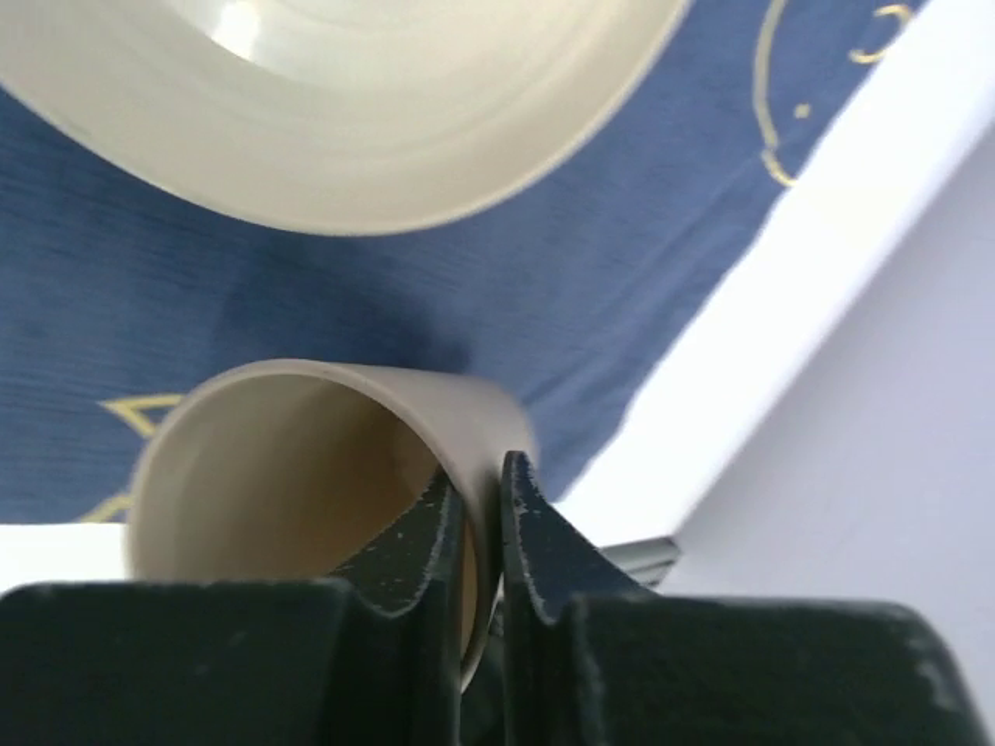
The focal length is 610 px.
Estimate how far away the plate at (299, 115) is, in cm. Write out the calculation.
True size ≈ 14.3 cm
Edges: (44, 117), (608, 117)
Size in pixels = 608 - 44 = 564 px
Distance from the camera = focal length × true size / size in pixels = 610 × 14.3 / 564 = 15.5 cm
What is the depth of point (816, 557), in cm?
55.7
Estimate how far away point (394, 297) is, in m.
0.21
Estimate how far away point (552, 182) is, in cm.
22.4
